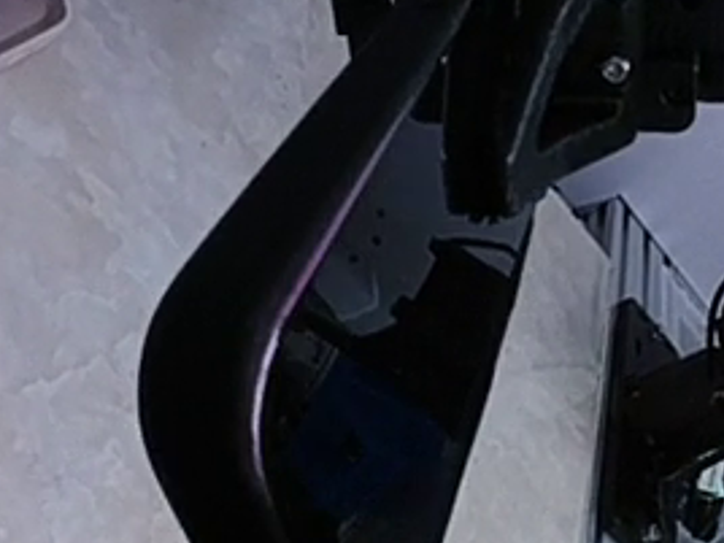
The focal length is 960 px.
(1) What is the depth separation between pixel column 122, row 517 and pixel column 287, row 82, the farther of the two? No need to be exact.
Solution: 0.17 meters behind.
(2) Please tell me the depth of pixel column 428, row 31 as seen from the camera. No need to be exact.
Solution: I'd estimate 0.13 meters.
(3) Quick one: depth of pixel column 171, row 339? No need to be exact.
Solution: The camera is 0.08 meters from pixel column 171, row 339.
(4) Let me know the depth of pixel column 484, row 93. No need to be exact.
Solution: The camera is 0.16 meters from pixel column 484, row 93.
(5) Is it pixel column 187, row 55 or pixel column 660, row 266 that's closer to the camera?
Solution: Pixel column 187, row 55, by the look of it.
(6) Now find how far pixel column 122, row 517 is from pixel column 660, row 266. No need to be exact.
Solution: Just about 0.56 meters.
